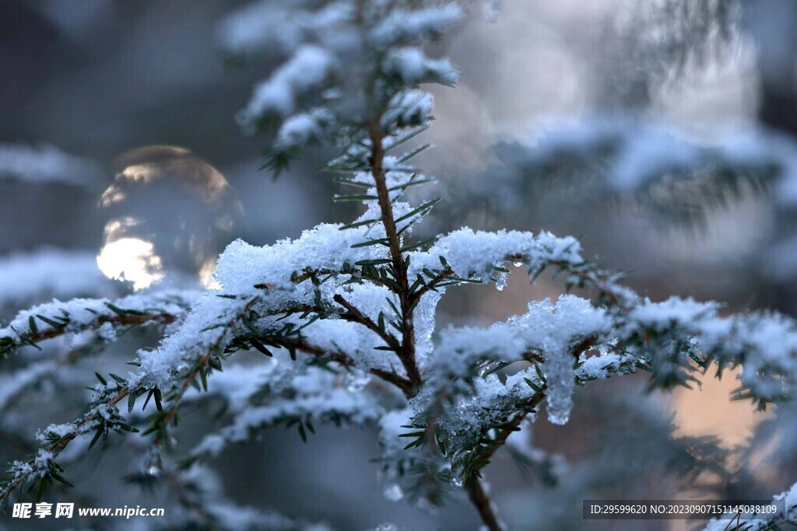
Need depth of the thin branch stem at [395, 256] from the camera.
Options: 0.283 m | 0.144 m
0.283 m
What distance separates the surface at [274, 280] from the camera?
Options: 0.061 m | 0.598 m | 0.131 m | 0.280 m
0.280 m
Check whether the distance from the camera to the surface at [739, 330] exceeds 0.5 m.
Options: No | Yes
No
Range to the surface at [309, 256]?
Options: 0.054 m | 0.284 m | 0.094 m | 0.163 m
0.284 m
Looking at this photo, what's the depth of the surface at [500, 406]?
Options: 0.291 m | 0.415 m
0.291 m
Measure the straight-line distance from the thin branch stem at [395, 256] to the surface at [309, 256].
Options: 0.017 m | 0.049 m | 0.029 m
0.029 m
